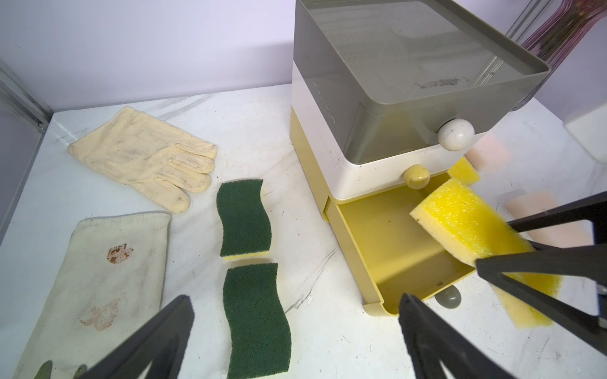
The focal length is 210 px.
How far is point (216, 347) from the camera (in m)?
0.26
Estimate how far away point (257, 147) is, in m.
0.41
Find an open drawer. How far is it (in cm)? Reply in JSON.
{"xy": [378, 236], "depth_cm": 33.4}
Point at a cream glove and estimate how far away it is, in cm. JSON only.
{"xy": [141, 157], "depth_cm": 37.6}
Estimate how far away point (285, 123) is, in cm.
45.1
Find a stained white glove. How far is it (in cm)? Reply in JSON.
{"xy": [98, 272], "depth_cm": 28.3}
